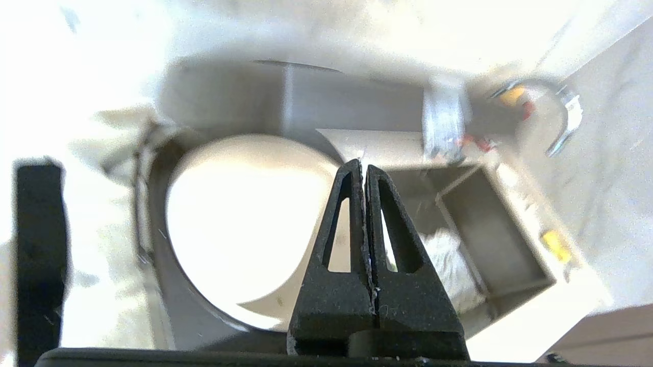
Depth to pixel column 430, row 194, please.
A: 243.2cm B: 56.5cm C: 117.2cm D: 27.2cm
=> C
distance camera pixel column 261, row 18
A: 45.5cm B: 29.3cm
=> A
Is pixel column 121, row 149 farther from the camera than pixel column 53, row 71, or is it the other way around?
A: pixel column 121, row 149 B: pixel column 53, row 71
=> A
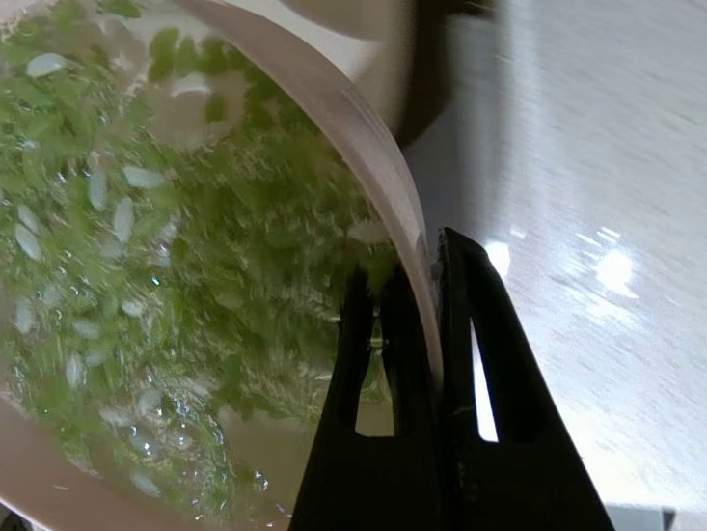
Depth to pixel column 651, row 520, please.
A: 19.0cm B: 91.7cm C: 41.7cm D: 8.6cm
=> C
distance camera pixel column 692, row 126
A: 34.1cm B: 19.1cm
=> A
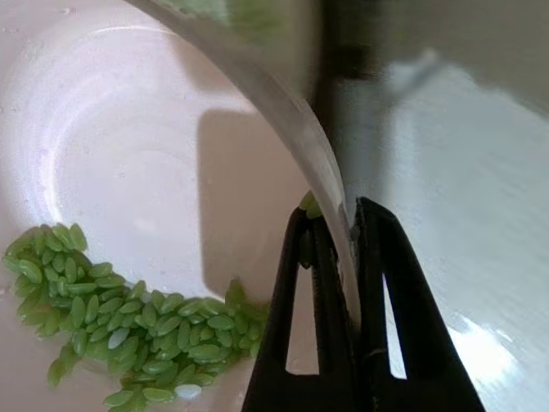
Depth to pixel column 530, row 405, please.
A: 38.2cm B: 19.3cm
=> A
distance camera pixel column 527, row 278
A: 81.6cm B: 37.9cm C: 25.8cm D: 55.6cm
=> B
